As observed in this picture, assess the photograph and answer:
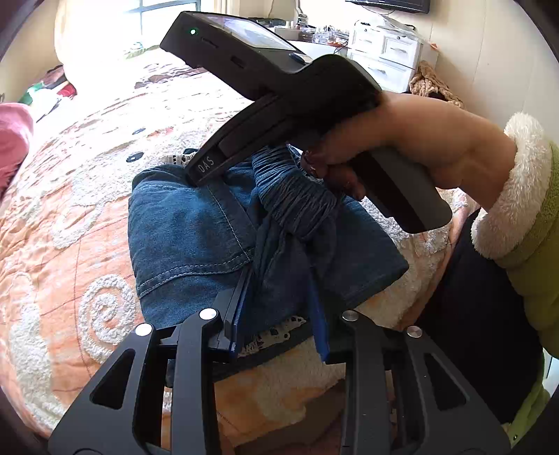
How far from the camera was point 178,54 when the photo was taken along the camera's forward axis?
0.08m

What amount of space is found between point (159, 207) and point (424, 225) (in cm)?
18.0

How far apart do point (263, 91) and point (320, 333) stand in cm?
10.4

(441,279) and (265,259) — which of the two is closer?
(265,259)

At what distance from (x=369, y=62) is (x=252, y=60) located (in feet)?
5.03

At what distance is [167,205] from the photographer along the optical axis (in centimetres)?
13.7

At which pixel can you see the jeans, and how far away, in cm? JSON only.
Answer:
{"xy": [188, 242], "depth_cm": 12.0}

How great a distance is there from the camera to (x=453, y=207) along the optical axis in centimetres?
21.3

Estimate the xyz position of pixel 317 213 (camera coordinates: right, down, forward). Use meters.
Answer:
(0.022, -0.006, 0.124)

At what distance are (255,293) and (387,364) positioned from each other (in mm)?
75

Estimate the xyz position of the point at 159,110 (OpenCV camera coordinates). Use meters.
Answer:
(-0.270, -0.256, 0.384)

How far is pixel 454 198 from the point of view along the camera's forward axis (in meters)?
0.22

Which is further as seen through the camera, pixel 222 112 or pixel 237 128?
pixel 222 112

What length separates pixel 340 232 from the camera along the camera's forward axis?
0.15m

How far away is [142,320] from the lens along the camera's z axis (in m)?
0.12

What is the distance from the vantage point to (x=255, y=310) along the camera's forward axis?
0.361 feet

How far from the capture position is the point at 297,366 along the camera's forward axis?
118 mm

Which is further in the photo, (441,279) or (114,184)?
(114,184)
